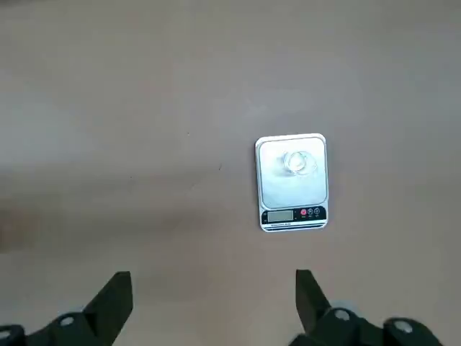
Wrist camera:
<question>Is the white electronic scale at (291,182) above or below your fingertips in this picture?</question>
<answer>Above.</answer>
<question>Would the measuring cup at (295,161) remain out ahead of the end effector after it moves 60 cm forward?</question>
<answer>No.</answer>
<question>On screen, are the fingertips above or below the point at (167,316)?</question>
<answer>Above.</answer>
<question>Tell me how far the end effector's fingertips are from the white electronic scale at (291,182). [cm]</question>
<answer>44.3 cm.</answer>
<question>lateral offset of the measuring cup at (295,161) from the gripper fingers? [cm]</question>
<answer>13.7 cm to the right.</answer>
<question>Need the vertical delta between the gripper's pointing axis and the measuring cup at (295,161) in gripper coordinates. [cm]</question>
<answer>3.2 cm up.</answer>
